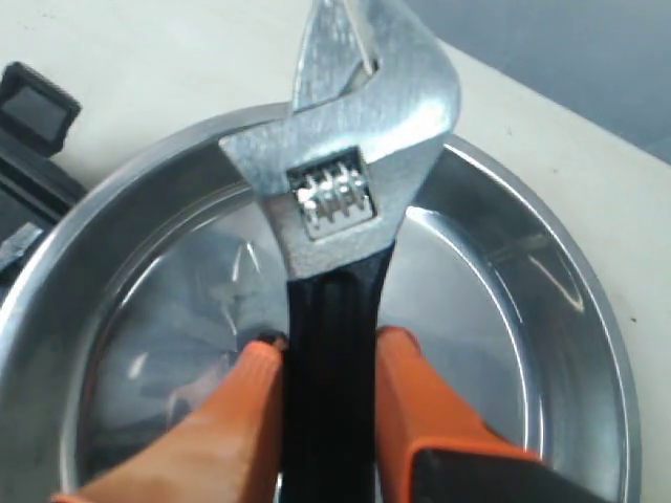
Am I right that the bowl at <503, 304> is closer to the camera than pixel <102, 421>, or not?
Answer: no
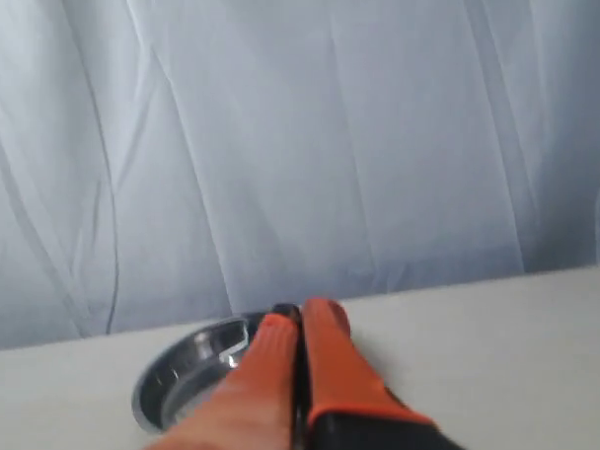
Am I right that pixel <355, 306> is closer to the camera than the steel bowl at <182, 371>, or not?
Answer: no
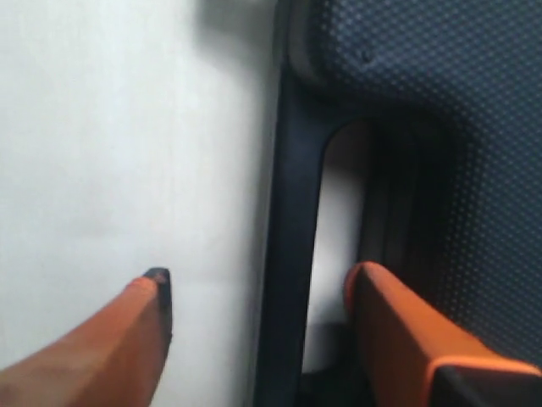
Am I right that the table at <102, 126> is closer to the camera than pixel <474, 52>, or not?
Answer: no
